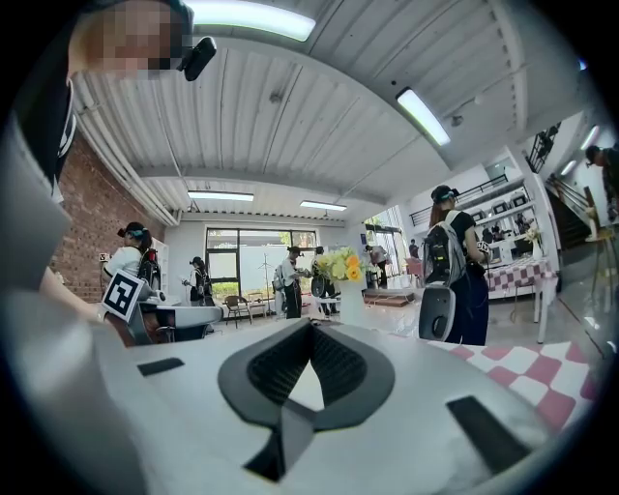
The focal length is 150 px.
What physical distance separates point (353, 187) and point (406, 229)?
11.605 feet

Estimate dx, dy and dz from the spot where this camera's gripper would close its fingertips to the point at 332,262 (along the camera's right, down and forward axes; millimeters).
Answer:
(79, 8, 361)

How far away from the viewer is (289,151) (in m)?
2.094

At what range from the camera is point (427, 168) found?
2.463 metres

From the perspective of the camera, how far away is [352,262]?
0.392 meters

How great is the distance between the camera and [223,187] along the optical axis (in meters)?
2.709

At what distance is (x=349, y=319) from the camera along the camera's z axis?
16.29 inches

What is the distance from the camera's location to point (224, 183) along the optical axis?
8.484ft

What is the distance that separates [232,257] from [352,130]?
416.7 centimetres

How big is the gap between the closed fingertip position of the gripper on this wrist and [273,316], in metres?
3.909

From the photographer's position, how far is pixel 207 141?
158.4 cm

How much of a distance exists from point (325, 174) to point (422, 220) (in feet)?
15.163

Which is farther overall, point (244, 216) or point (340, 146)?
point (244, 216)

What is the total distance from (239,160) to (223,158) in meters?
0.259

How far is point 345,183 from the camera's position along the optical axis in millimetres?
3111

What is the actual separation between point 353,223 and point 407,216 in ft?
8.013

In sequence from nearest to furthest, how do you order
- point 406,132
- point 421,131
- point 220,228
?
point 421,131 → point 406,132 → point 220,228

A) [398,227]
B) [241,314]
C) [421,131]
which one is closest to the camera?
[421,131]

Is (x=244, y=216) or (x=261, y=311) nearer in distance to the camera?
(x=261, y=311)

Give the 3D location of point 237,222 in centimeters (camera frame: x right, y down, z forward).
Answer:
(-218.3, -63.0, 411.1)

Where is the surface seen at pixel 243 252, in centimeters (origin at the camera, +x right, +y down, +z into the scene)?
(-197.1, 26.9, 408.9)

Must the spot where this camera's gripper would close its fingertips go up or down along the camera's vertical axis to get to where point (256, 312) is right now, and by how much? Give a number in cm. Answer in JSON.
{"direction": "down", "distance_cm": 175.5}

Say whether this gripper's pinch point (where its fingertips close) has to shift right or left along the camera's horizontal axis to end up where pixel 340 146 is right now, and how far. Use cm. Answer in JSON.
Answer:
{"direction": "right", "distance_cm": 50.5}

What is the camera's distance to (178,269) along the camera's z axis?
3.049 metres

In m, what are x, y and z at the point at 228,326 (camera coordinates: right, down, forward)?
(-1.838, 1.873, 2.799)

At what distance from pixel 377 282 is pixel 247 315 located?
15.031 feet

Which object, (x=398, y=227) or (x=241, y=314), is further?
(x=398, y=227)
